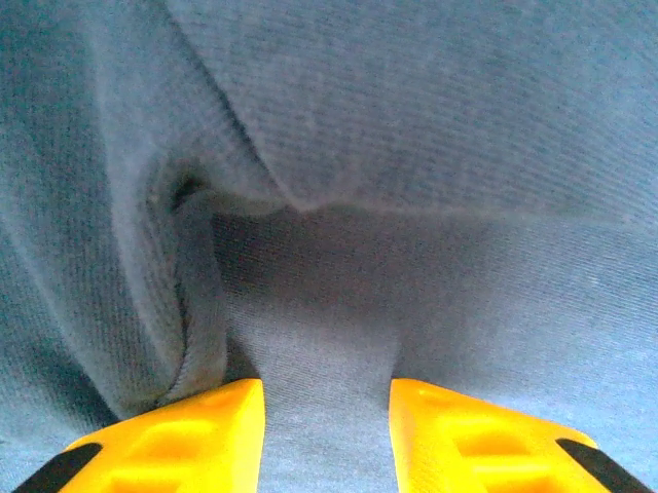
The depth of the spot at pixel (518, 29) is 6 cm.
The distance from the camera to the spot at pixel (625, 124) is 7 cm.
The depth of the spot at pixel (401, 381) is 9 cm.
The spot at pixel (40, 290) is at a depth of 7 cm.
Depth comparison of the spot at pixel (350, 292) and the spot at pixel (377, 441): the farther is the spot at pixel (377, 441).
Taking depth into account, the spot at pixel (377, 441) and the spot at pixel (625, 124) are 9 cm apart.
From the viewpoint of this photo, the spot at pixel (366, 345) is 9 cm away.
